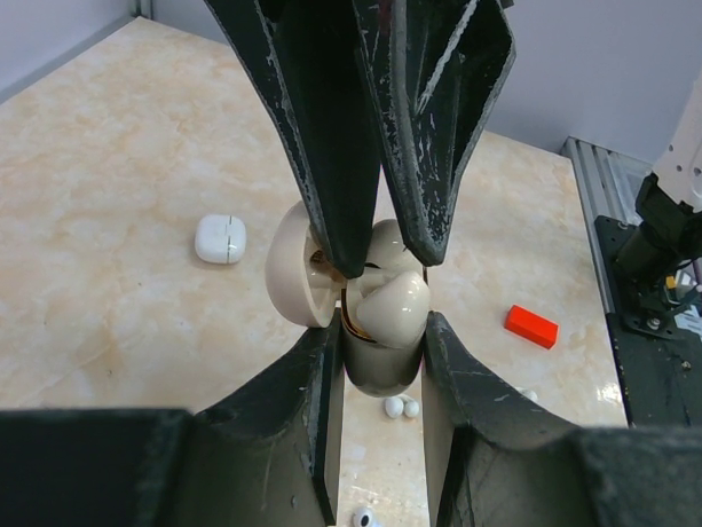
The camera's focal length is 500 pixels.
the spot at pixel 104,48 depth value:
26.9 in
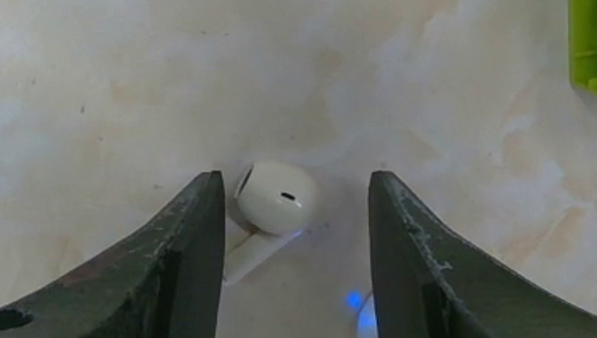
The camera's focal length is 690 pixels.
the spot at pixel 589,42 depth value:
6.0 in
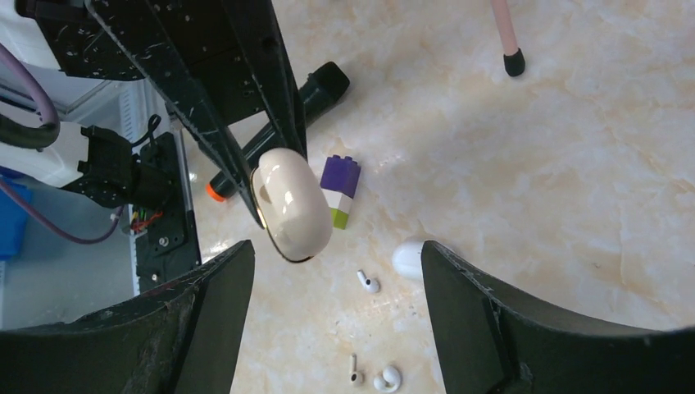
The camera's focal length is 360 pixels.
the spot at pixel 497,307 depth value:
3.2 in
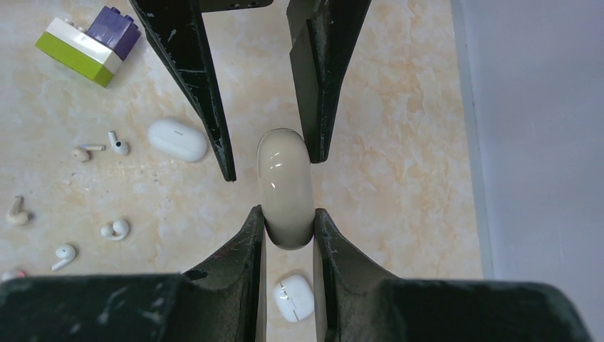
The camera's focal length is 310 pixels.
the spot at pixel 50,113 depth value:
13.6 in
